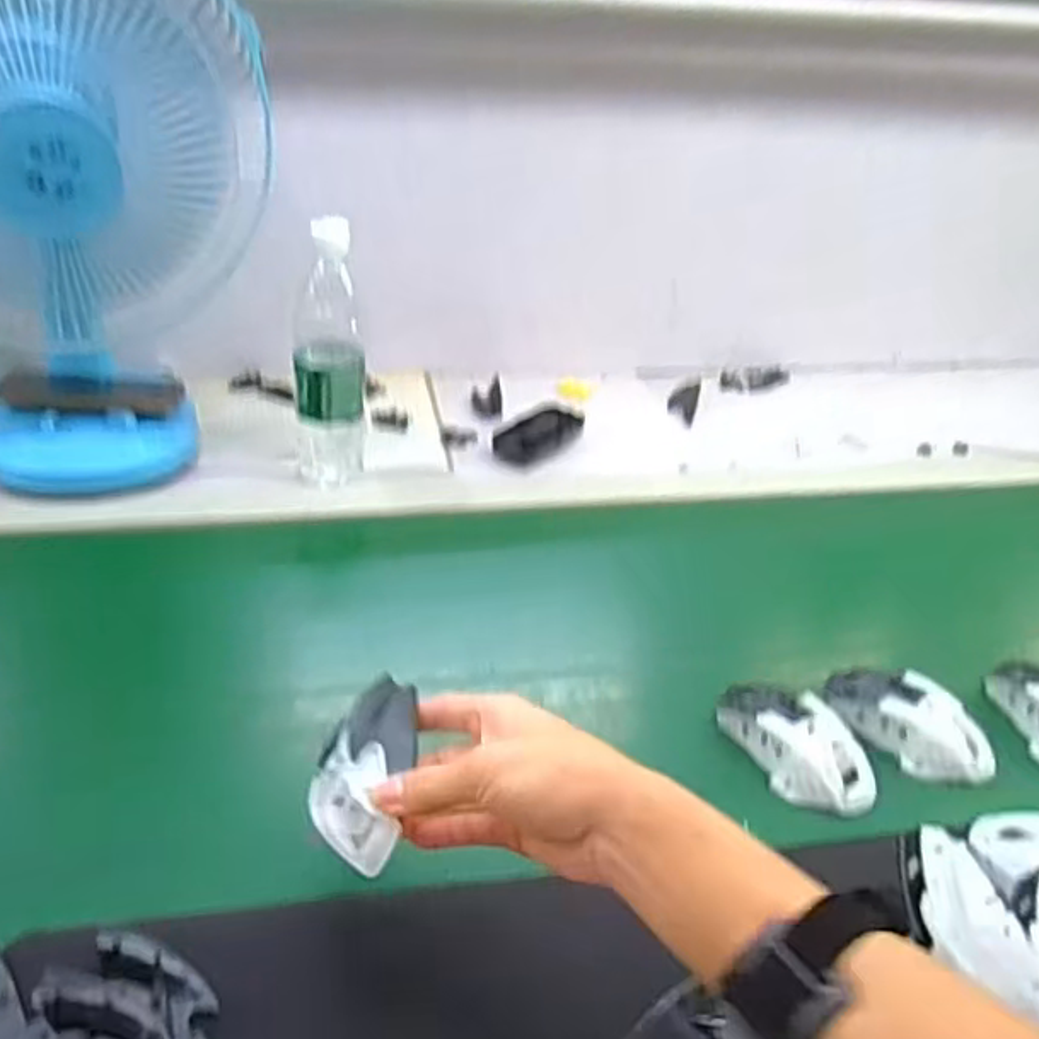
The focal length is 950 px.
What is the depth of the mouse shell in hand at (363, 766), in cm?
47.7
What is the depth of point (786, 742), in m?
0.628
